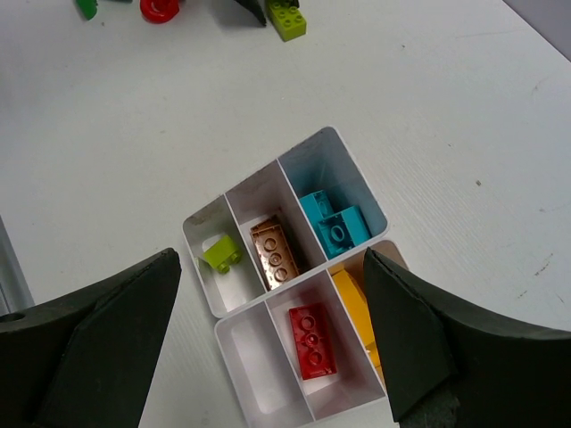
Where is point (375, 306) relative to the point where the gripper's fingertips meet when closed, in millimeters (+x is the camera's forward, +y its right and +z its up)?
(-18, 40, -16)

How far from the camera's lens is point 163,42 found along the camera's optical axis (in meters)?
0.466

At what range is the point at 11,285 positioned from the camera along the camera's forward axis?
367 millimetres

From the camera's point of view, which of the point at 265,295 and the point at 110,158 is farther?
the point at 110,158

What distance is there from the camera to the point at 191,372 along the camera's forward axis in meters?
0.338

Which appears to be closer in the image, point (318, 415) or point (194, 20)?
point (318, 415)

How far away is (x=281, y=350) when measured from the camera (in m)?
0.339

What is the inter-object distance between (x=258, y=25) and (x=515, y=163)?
1.221ft

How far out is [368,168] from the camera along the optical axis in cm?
40.5

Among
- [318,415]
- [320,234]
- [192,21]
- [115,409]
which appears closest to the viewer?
[115,409]

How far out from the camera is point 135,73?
1.476 feet

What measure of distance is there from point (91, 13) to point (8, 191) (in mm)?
267

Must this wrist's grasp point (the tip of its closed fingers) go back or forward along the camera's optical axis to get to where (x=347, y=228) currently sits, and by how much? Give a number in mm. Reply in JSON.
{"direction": "forward", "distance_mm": 122}

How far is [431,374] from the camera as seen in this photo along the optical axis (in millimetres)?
81

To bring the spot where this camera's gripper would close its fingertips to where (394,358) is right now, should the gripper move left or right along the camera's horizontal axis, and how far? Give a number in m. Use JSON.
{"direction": "right", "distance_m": 0.040}

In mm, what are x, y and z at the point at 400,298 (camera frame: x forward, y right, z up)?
(102, 34, -23)

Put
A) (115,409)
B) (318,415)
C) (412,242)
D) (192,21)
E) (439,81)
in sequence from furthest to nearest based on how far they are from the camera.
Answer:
(192,21)
(439,81)
(412,242)
(318,415)
(115,409)

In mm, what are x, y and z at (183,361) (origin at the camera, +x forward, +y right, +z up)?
(341, -101, -140)

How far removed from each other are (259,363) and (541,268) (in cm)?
31.1

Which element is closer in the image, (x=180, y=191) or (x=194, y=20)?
(x=180, y=191)

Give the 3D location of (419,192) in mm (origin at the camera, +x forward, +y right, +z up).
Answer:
(396, 152, 31)

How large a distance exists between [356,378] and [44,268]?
33.9 cm

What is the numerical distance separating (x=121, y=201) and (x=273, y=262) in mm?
192

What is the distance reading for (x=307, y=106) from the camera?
0.432 meters

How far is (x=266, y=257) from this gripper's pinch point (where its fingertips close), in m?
0.200

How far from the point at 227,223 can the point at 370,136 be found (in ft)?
0.661

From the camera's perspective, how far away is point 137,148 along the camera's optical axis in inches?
16.35
